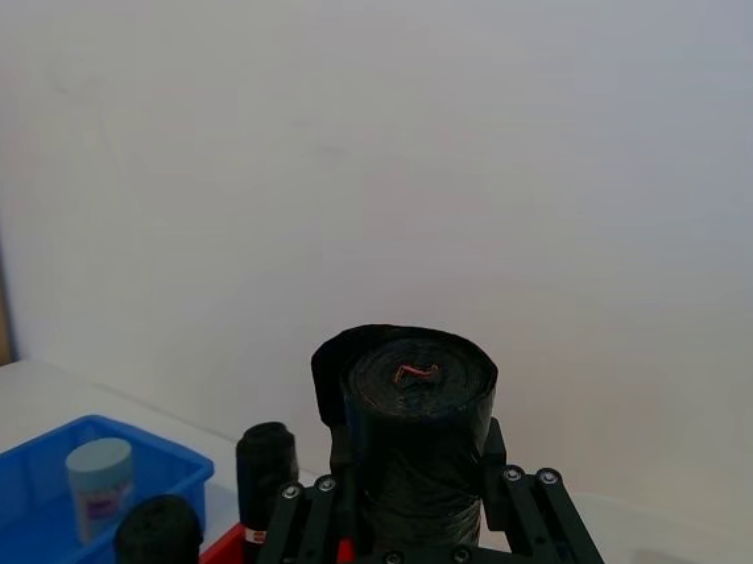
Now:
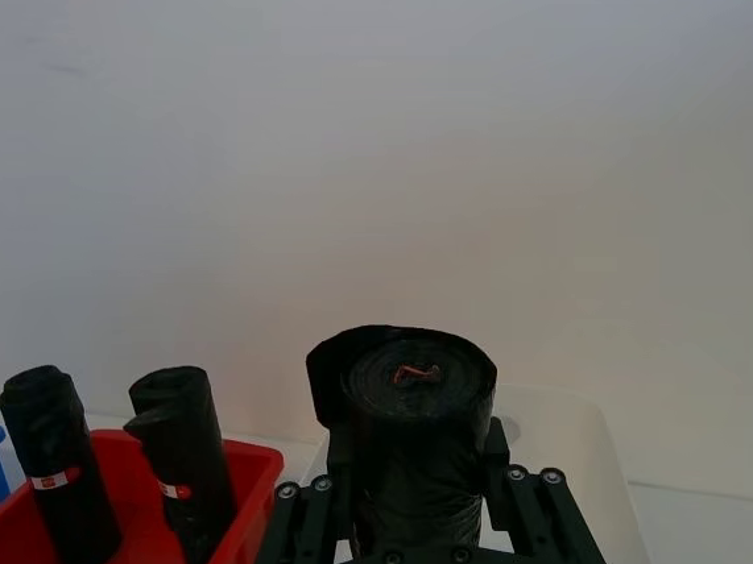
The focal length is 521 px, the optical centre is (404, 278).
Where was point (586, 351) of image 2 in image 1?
out of view
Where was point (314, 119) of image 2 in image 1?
[558, 215]
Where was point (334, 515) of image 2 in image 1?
on the gripper
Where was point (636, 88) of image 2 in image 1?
out of view
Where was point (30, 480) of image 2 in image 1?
[243, 529]
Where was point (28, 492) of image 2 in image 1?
[235, 538]
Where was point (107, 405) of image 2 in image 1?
hidden
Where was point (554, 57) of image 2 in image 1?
out of view
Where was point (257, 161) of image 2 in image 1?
[490, 249]
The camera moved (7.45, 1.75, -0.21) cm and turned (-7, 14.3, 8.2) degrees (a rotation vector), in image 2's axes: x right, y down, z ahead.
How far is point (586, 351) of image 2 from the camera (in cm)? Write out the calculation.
Same point in image 1: out of view, so can't triangulate
Depth by eye ≈ 42.4 cm
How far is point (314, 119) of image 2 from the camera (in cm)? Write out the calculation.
Same point in image 1: (558, 215)
Lens distortion: small
With the camera's turn undone = (558, 215) rotated by (7, -14.3, -8.2) degrees = (411, 141)
Shift in x = 411 - 314 = 97 px
Pixels from centre = 411 - 404 = 7 px
Depth = (focal length * move right - pixels from centre * move ahead) / shift = (521 * 7.45 - 7 * (-0.21)) / 97 = (3881.45 - (-1.47)) / 97 = 3882.92 / 97 = 40.0 cm
